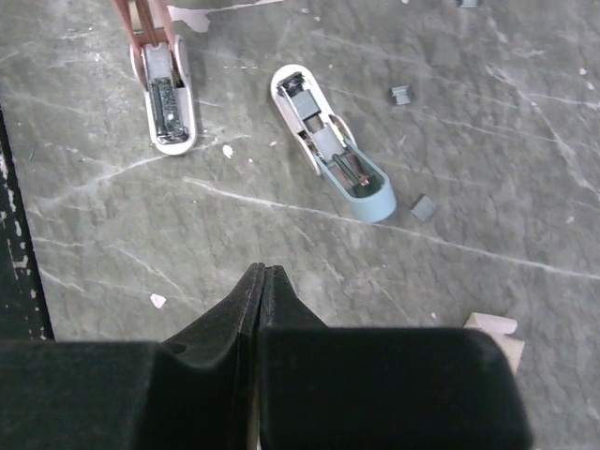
> The surface at (314, 260) — depth?
1. 44.9 centimeters 2. 26.5 centimeters
2
> What is the true 3D distance from the surface at (7, 27) to the surface at (121, 44)?
1. 6.9 centimeters 2. 12.1 centimeters 3. 21.1 centimeters
1
> distance from camera to the surface at (7, 27)?
1. 23.5 centimeters 2. 16.0 centimeters 3. 10.9 centimeters
1
> Nearer to camera: the surface at (597, 423), or the surface at (261, 51)?
1. the surface at (597, 423) 2. the surface at (261, 51)
2
